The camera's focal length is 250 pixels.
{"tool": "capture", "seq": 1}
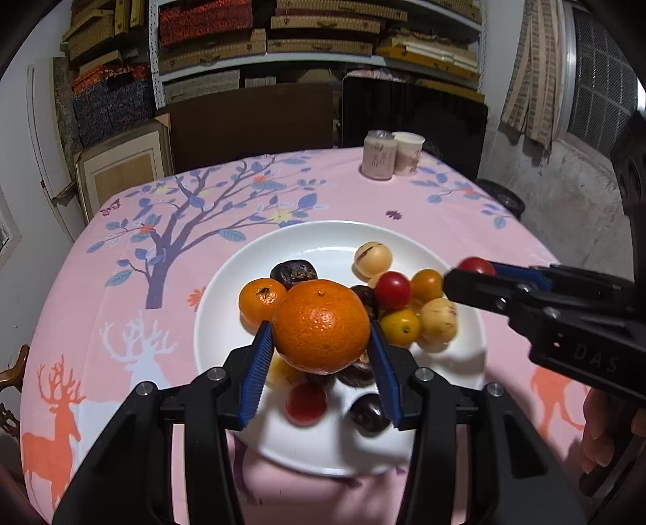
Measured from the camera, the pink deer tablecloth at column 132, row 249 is 0.301 m away.
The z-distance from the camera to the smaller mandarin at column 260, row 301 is 0.197 m.
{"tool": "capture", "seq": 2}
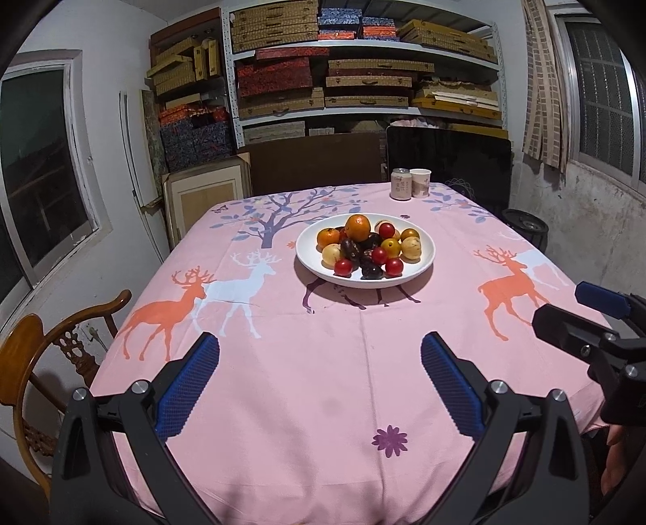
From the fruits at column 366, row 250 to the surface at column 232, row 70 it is 1.521 m.
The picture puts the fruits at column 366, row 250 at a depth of 0.426 m.
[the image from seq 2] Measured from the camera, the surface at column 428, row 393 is 0.227 m away.
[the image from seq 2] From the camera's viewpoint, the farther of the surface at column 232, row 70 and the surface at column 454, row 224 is the surface at column 232, row 70.
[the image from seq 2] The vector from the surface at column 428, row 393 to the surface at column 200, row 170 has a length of 1.687 m.
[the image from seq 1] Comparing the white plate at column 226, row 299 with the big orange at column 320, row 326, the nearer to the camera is the big orange.
